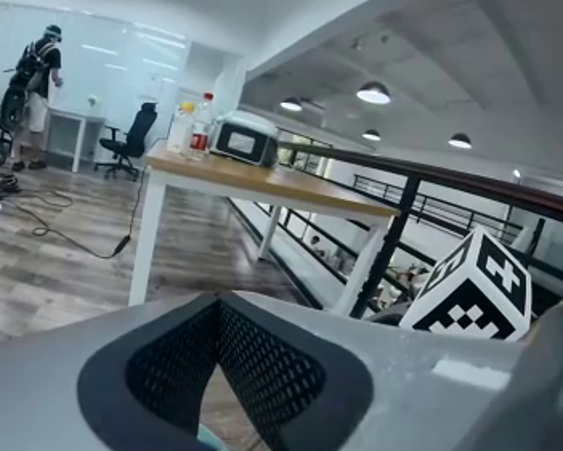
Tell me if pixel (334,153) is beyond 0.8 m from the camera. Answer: Yes
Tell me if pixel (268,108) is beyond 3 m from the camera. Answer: Yes
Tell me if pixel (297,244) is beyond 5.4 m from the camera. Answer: No
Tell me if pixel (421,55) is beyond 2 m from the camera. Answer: Yes
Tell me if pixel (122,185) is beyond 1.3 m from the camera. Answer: Yes
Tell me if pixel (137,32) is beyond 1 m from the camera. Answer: Yes
